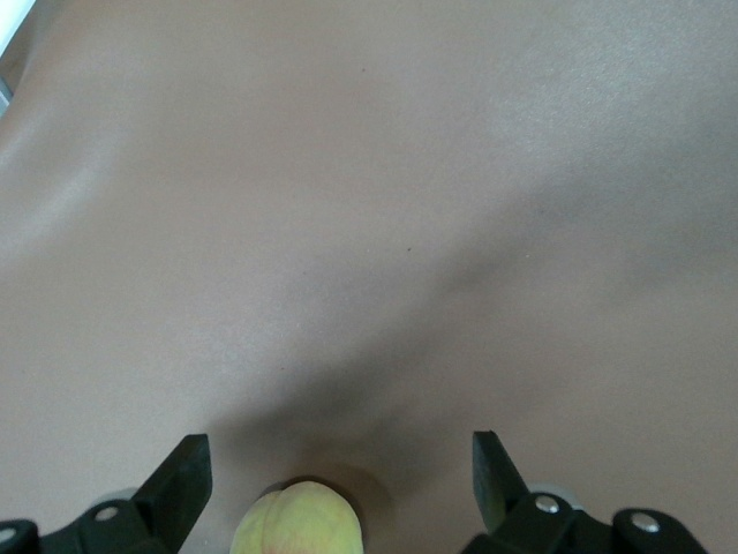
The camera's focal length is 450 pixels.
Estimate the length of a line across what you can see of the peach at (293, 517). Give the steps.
Actual size ≈ 7.6 cm
Edges: (243, 517), (358, 517)
Size in the image = 358 − 243 = 115 px
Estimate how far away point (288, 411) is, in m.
0.292
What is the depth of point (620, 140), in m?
0.222
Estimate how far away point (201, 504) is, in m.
0.141
